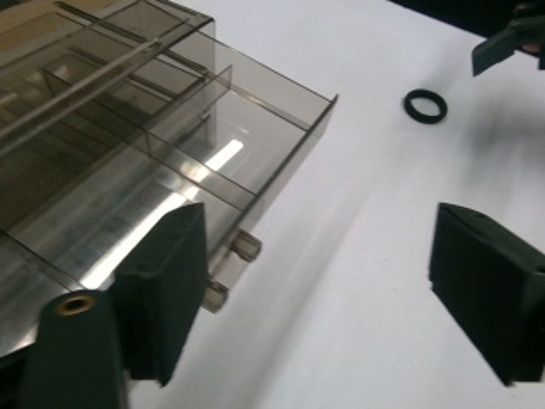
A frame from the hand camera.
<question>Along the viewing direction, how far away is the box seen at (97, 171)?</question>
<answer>19.4 centimeters</answer>
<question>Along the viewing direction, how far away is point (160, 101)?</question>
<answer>21.0 centimeters</answer>
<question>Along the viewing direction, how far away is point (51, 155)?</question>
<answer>16.3 centimeters</answer>
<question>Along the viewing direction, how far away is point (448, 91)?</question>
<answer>38.8 centimeters</answer>
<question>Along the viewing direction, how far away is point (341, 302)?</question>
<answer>23.4 centimeters</answer>
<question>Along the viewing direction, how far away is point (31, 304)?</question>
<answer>19.1 centimeters</answer>
